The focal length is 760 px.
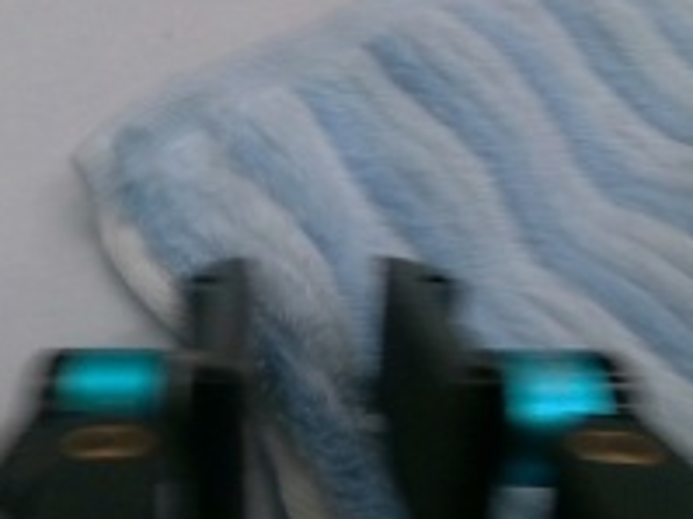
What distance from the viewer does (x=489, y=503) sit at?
0.077m

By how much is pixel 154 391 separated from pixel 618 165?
10.4 cm

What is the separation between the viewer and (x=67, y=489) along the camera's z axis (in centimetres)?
5.9

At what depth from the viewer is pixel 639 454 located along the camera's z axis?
0.071m

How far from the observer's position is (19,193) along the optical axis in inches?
4.94

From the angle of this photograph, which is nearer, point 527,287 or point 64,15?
point 527,287

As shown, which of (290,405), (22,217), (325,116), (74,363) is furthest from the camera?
(325,116)

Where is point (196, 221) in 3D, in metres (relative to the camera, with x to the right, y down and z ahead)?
(-0.026, -0.007, 0.127)

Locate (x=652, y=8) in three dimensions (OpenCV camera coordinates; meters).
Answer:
(0.064, -0.053, 0.172)

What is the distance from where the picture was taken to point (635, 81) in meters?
0.159

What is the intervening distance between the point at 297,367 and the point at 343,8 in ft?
0.299

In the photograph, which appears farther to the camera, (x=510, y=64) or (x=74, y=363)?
(x=510, y=64)

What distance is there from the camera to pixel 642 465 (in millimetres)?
69

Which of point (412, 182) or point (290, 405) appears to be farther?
point (412, 182)

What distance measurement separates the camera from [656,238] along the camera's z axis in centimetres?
13.9

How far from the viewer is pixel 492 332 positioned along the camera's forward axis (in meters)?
0.105

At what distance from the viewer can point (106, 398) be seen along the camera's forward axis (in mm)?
73

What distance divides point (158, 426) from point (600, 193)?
0.325ft

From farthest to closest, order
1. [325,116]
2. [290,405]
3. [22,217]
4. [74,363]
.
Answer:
[325,116], [22,217], [290,405], [74,363]

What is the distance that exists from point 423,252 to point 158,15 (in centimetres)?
7.5

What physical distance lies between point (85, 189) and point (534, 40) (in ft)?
0.314

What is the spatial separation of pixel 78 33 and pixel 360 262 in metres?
0.078

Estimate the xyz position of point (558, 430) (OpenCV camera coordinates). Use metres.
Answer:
(0.020, 0.016, 0.074)
